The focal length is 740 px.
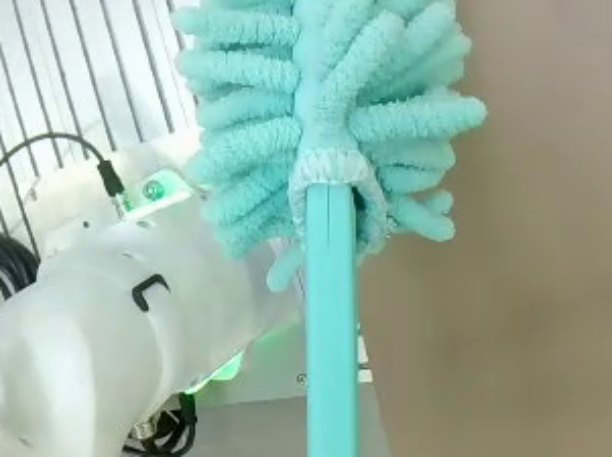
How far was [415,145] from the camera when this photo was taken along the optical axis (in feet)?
0.509

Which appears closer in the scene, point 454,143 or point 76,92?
point 454,143

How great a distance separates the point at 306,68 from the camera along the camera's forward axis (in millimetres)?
144

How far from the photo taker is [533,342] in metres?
0.408

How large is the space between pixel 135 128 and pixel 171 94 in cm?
4.6

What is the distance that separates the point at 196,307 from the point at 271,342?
132mm

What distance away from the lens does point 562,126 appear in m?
0.375

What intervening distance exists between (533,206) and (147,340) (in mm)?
241

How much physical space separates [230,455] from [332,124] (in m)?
1.436

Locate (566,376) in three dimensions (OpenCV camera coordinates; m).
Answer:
(0.154, 0.084, 0.407)

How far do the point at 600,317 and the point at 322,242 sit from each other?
1.011 ft

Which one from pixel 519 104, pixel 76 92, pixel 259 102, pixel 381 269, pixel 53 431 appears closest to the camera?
pixel 259 102

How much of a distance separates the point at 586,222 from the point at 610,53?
9.3cm

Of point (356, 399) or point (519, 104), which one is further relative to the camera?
point (519, 104)

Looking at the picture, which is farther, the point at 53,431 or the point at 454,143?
the point at 454,143

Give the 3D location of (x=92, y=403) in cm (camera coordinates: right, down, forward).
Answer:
(-11.4, 9.1, 37.1)

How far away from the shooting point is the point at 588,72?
1.194 feet

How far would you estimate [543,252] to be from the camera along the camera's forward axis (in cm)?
39.4

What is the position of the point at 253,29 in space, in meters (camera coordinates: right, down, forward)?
(-0.011, -0.042, 0.151)

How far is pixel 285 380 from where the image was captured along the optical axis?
0.617 metres

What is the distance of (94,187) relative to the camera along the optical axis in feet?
2.019

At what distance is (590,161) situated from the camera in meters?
0.375

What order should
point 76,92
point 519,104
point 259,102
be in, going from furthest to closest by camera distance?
point 76,92 > point 519,104 > point 259,102
